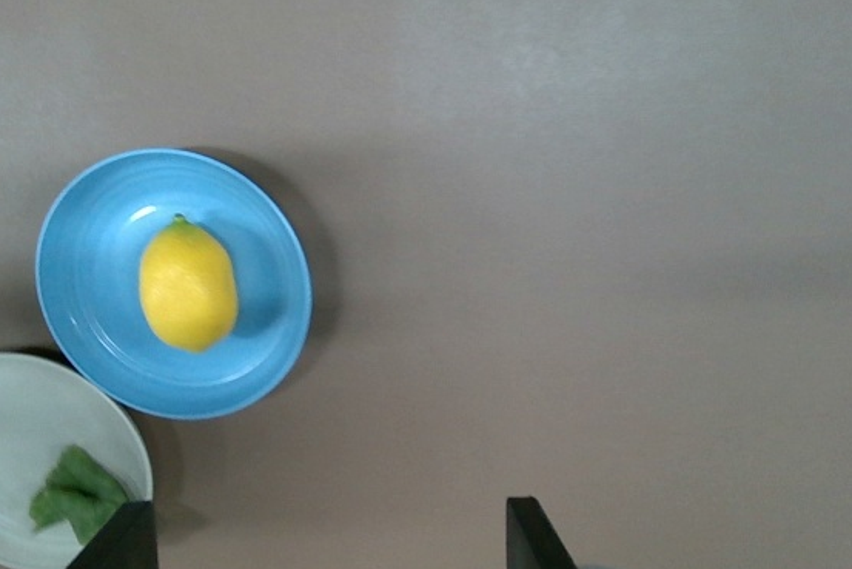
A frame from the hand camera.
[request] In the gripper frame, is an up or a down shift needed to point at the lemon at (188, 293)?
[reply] up
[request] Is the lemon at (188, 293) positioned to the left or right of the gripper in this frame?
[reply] left
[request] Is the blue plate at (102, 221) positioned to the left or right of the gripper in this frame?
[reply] left
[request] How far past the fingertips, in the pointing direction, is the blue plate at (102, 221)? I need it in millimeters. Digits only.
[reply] 265
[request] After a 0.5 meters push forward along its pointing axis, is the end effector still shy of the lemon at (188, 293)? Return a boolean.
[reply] false
